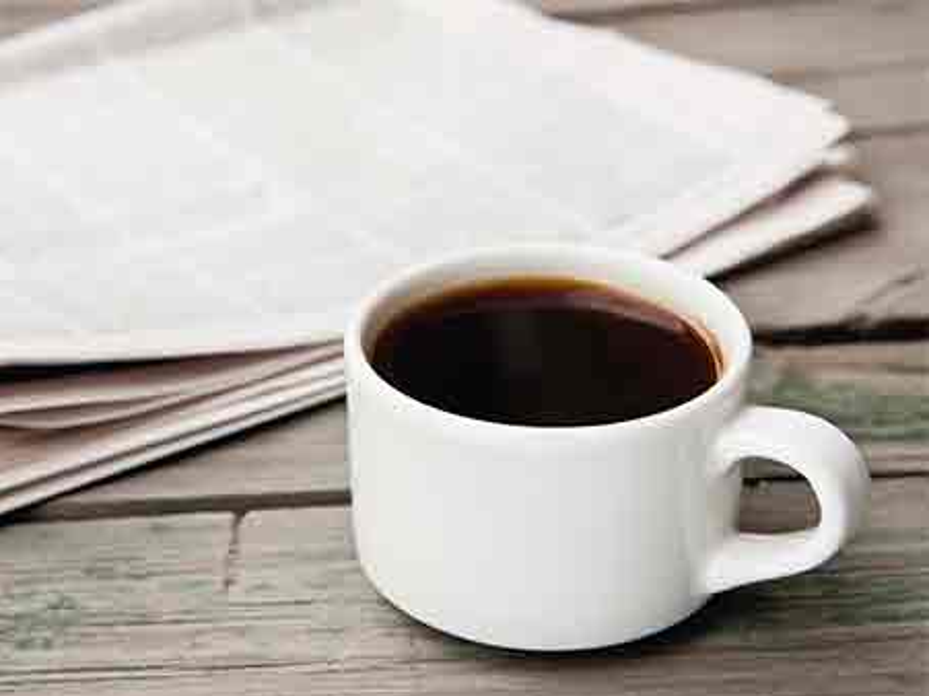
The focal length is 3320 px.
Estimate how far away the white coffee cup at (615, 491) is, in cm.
65.0
